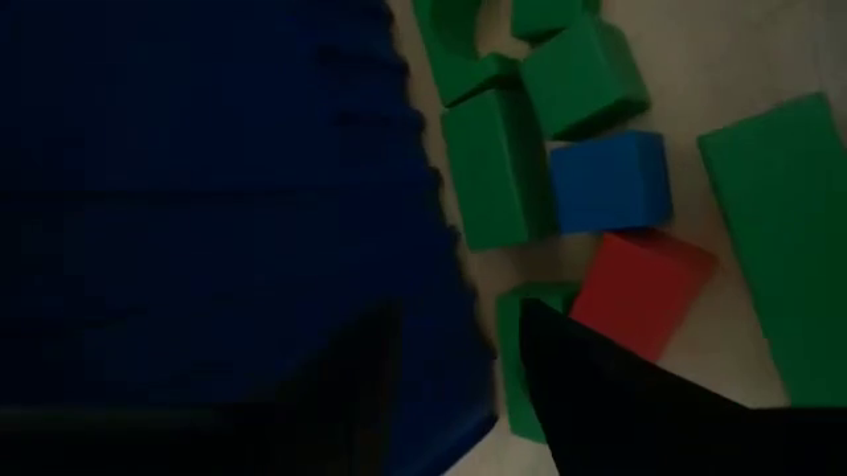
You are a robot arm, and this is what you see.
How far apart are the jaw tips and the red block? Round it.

6 cm

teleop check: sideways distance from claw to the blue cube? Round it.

5 cm to the right

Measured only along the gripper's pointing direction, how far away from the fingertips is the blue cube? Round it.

4 cm

